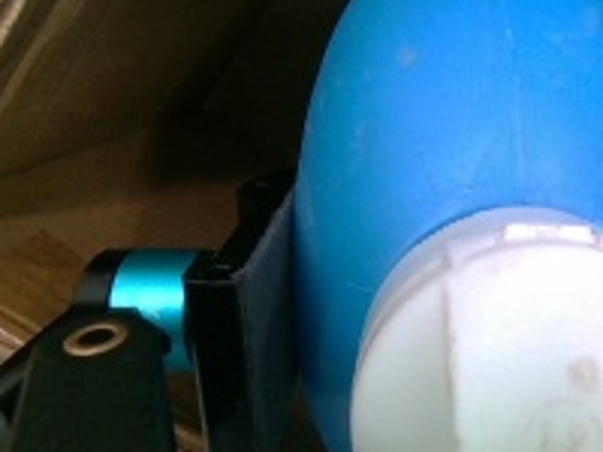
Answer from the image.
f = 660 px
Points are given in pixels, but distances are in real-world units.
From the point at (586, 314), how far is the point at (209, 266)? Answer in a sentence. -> The real-world distance between the point at (586, 314) and the point at (209, 266) is approximately 4.5cm.
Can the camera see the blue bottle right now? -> yes
